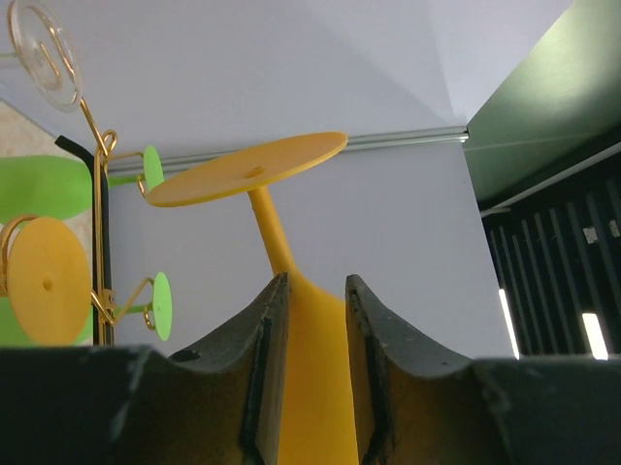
Report the depth value at pixel (316, 416). (in mm) A rough figure will do.
134 millimetres
What's the depth of pixel (260, 33) in this frame (mm)? A rough figure will do.
586 millimetres
Determine whether pixel (595, 327) is positioned farther from the camera than pixel (333, 241).
yes
Estimate the extra distance from the camera to pixel (488, 207) compared with pixel (250, 220). (in mm) A rough figure will do.
1706 millimetres
how far away is pixel (162, 92) from the camera in this shot
(in mm) A rough figure will do.
692 millimetres
How much distance lies between pixel (316, 416) and pixel (333, 241), point to point (mm)? A rough figure will do.
821 millimetres
Distance of pixel (260, 33) relative to pixel (250, 220) (mm)? A rough figure will do.
468 millimetres
